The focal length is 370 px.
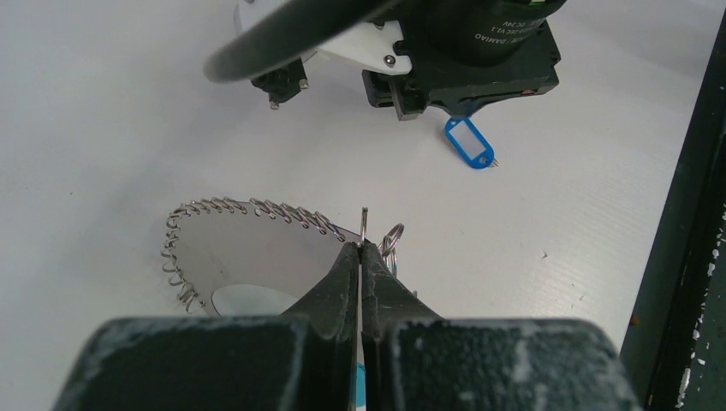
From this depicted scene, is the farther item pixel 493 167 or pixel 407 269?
pixel 493 167

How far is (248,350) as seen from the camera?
0.105 ft

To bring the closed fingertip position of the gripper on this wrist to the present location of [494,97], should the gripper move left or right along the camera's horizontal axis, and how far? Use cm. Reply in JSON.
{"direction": "right", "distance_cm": 7.1}

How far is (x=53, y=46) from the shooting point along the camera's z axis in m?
0.34

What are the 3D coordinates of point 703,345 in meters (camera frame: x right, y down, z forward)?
(0.231, 0.094, 0.251)

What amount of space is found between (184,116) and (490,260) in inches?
10.81

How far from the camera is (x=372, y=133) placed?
309 millimetres

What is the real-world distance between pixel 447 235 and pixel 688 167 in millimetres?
228

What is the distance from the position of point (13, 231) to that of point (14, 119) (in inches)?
4.06

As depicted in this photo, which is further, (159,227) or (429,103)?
(159,227)

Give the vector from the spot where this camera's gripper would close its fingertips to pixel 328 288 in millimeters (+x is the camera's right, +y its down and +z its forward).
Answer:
(-8, 4, -53)

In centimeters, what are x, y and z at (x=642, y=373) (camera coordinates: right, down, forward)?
(19.6, 11.7, 25.9)

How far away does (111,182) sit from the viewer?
11.34 inches

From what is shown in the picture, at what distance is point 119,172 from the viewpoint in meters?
0.29

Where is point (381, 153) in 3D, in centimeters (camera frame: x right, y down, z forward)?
(1.2, -4.5, 30.2)

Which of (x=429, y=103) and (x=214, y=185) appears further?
(x=214, y=185)

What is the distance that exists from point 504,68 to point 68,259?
0.32 m

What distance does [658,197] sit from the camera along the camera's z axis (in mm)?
294

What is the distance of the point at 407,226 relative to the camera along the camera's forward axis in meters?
0.28

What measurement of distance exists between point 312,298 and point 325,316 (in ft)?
0.04

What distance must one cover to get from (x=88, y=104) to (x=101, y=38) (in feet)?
0.25

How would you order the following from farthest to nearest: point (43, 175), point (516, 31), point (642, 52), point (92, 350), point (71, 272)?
point (642, 52) > point (43, 175) > point (71, 272) > point (516, 31) > point (92, 350)

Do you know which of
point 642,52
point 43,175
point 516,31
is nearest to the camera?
point 516,31

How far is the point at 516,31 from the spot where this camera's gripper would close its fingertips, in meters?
0.11

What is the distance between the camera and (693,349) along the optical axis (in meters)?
0.25

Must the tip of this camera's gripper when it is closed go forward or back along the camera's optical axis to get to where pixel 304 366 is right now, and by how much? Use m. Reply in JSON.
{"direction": "back", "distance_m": 0.115}

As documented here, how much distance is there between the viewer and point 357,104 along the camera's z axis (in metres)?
0.32
